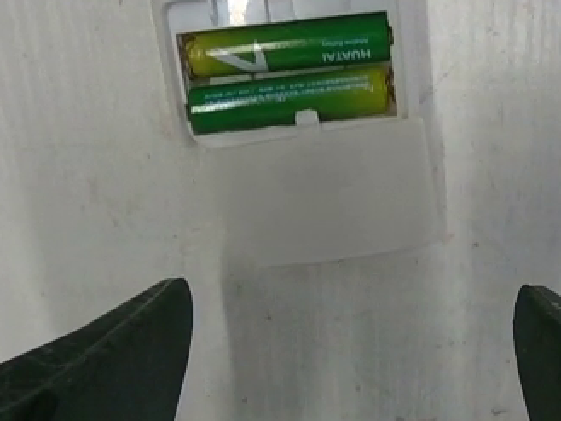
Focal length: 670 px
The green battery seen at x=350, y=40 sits 138 mm from the camera.
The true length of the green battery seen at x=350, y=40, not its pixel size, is 44 mm.
